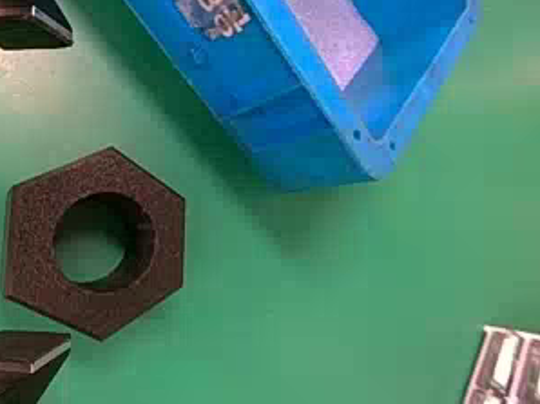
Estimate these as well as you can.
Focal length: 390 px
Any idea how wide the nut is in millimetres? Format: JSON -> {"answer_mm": 84}
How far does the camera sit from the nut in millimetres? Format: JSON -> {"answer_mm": 178}
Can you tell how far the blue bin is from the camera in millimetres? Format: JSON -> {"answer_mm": 255}
